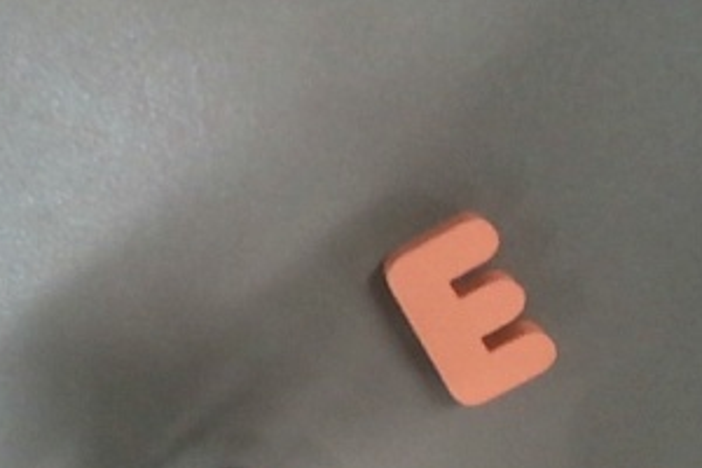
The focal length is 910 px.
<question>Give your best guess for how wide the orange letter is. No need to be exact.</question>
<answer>19 millimetres</answer>
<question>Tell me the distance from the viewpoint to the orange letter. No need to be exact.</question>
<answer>159 millimetres</answer>
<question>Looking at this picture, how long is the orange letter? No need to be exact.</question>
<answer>32 millimetres</answer>
